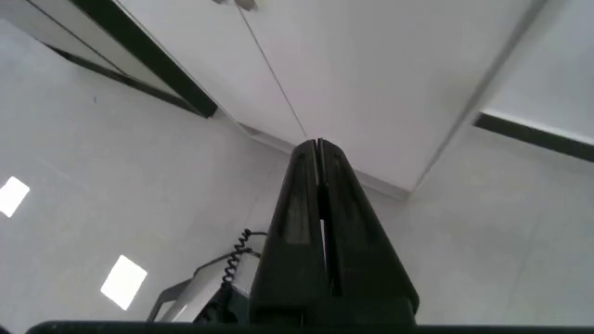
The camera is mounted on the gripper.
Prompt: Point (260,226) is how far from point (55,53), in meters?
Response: 1.433m

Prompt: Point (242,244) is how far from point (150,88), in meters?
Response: 0.682m

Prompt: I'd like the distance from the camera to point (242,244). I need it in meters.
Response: 0.928m

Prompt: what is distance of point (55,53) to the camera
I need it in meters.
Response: 1.494m

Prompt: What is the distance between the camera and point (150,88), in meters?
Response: 1.130m

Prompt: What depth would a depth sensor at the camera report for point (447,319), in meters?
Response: 0.720m

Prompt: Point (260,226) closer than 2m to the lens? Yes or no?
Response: yes

